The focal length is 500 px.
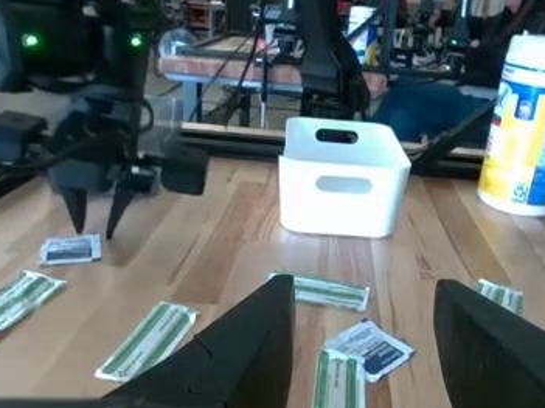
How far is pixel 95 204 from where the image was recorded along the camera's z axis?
1.937ft

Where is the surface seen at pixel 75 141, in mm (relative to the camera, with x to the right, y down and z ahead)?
(-156, -50, 424)

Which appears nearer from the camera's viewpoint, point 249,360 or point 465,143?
point 249,360

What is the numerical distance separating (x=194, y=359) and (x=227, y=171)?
0.661 m

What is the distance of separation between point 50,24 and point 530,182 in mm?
527

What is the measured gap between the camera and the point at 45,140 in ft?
1.517

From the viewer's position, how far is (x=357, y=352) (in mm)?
361

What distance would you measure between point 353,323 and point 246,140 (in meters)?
0.446

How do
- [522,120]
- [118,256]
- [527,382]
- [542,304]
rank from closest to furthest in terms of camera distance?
[527,382] < [542,304] < [118,256] < [522,120]

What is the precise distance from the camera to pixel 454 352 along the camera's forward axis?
3.55 inches

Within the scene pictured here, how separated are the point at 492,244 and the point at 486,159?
13.8 centimetres

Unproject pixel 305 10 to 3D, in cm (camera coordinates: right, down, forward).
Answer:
(4.2, -24.3, 63.5)

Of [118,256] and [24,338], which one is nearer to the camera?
[24,338]

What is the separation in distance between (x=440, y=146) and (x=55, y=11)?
54.3cm

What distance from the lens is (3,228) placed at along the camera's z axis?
1.728 feet

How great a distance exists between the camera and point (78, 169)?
411mm

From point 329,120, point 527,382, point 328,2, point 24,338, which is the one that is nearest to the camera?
point 527,382

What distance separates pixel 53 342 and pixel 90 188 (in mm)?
120

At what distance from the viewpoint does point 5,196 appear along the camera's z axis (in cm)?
60.2

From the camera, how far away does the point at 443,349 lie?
9.6 centimetres

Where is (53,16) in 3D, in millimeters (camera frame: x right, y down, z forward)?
(-155, -135, 382)

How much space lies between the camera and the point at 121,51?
16.61 inches

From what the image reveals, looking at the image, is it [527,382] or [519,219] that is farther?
[519,219]
